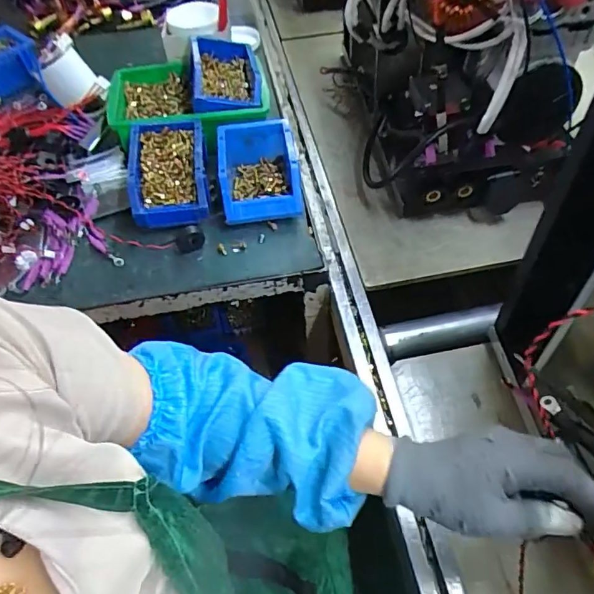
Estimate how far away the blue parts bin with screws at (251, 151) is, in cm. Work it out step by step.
Endpoints: (261, 120), (261, 221)
Real size ≈ 14.8 cm
Size in pixels = 221 − 120 = 101 px
Focal length ≈ 480 px
Distance from the camera = focal length × real size ÷ size in pixels = 480 × 14.8 ÷ 101 = 70.3 cm
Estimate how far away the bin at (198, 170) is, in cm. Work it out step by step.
Endpoints: (166, 122), (166, 228)
Real size ≈ 15.5 cm
Size in pixels = 228 − 122 = 106 px
Distance from the camera = focal length × real size ÷ size in pixels = 480 × 15.5 ÷ 106 = 70.2 cm
